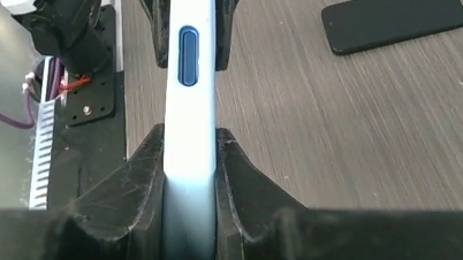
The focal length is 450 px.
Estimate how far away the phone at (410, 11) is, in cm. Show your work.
Physical span ≈ 14.6 cm
Edge pixels: (326, 32), (459, 0)
Apparent span = √((459 − 326)² + (32 − 0)²) = 137 px
Depth = focal length × physical span ÷ apparent span = 450 × 14.6 ÷ 137 = 48.0 cm
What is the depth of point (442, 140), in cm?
42.2
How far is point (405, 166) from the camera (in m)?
0.420
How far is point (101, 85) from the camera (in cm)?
59.2
